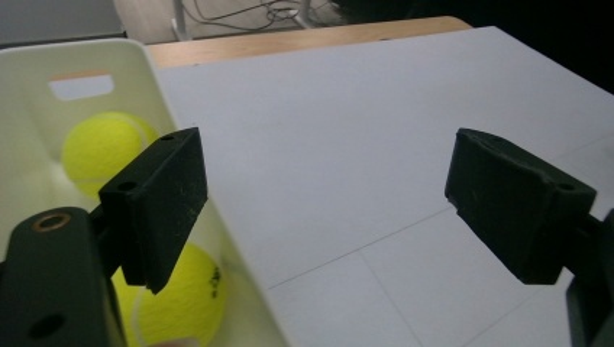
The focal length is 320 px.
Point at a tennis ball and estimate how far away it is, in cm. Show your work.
Position in the image: (112, 136)
Endpoints: (69, 177), (131, 116)
Apparent size = √((131 − 69)² + (177 − 116)²) = 87 px
True size ≈ 5.7 cm
Depth = focal length × true size / apparent size = 320 × 5.7 / 87 = 21.0 cm
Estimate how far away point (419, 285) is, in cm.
24.0
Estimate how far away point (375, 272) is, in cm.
24.2
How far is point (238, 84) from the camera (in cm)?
38.3
